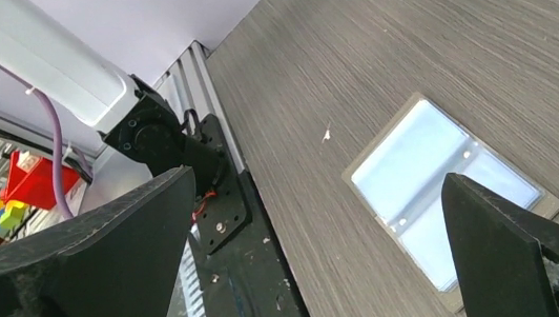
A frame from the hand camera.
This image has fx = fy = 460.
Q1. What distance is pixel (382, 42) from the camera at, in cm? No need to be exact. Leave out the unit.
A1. 46

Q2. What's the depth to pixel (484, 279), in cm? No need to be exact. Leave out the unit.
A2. 11

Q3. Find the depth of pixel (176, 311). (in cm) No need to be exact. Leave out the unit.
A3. 52

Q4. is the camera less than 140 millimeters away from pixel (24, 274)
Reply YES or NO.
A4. YES

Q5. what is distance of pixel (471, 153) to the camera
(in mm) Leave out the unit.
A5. 329

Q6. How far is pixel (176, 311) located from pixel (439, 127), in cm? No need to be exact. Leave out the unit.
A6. 34

